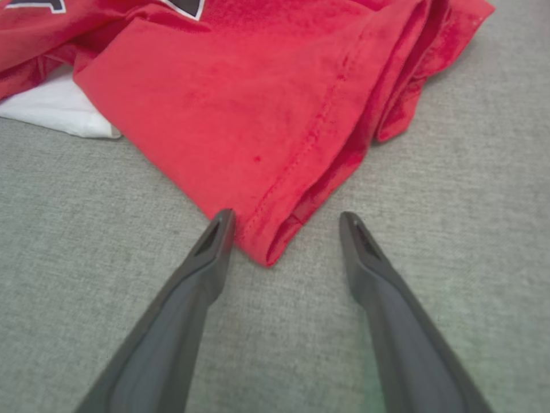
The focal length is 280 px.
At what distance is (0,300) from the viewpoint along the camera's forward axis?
0.354 ft

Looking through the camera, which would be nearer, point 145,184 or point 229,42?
point 145,184

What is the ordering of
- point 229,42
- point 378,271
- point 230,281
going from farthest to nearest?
1. point 229,42
2. point 230,281
3. point 378,271

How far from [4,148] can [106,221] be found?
0.306 feet

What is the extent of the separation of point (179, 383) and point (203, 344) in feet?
0.09

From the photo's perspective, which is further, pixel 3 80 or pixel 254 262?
pixel 3 80

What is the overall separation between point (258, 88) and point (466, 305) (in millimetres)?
115

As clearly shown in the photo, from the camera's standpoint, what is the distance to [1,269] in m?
0.11

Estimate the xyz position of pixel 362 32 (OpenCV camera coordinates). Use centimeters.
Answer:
(3.4, -6.7, 10.4)

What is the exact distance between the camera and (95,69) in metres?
0.15

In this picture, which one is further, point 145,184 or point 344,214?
point 145,184

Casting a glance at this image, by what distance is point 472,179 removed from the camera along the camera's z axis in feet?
0.34

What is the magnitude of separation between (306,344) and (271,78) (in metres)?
0.11

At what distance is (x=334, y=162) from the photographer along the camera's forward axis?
106 millimetres

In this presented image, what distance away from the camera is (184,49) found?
0.15m

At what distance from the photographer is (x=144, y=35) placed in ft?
0.51

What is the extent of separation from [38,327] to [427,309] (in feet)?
0.43

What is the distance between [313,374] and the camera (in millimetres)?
80

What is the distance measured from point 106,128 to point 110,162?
0.065 feet

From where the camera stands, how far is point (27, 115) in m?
0.16

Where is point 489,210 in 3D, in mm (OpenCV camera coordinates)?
(77, 2, 95)

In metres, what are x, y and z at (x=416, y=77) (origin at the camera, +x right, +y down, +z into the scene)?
(0.063, -0.058, 0.120)

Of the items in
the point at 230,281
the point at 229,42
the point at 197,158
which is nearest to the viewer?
the point at 230,281
